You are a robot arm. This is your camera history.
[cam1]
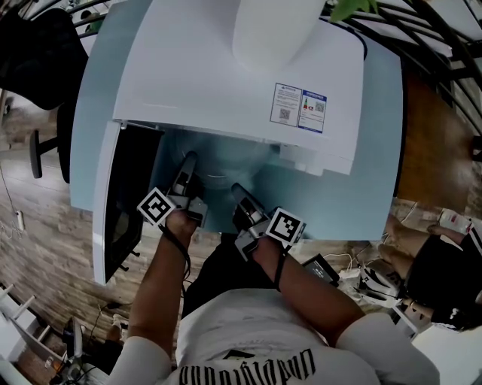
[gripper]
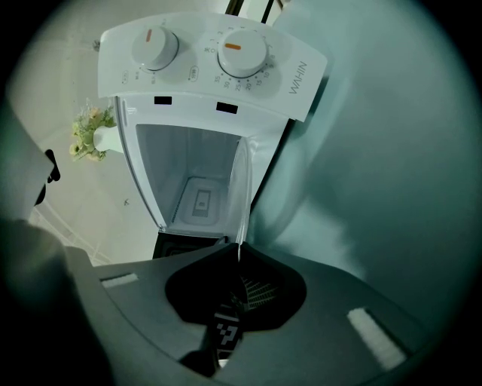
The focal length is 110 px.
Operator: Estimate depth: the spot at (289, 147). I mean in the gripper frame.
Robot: The spot at (289, 147) has a depth from the camera of 14.9 centimetres.
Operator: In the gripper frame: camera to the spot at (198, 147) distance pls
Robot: The spot at (198, 147) is at a depth of 40.6 centimetres.
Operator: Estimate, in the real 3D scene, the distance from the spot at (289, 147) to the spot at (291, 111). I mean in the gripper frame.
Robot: A string stretched from the spot at (289, 147) to the spot at (291, 111) would measure 5.6 centimetres.
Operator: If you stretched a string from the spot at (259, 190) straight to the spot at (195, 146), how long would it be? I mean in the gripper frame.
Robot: The spot at (259, 190) and the spot at (195, 146) sit about 30.8 centimetres from each other.
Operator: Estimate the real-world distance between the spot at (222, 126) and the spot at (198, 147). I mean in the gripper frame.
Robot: Measured point to point, the spot at (222, 126) and the spot at (198, 147) are 31.9 centimetres apart.
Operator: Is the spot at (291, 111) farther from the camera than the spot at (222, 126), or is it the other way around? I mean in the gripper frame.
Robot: Depth comparison of the spot at (291, 111) and the spot at (222, 126): the farther is the spot at (222, 126).
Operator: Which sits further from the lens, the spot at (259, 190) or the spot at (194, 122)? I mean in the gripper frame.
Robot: Measured from the camera, the farther of the spot at (194, 122) and the spot at (259, 190) is the spot at (259, 190).
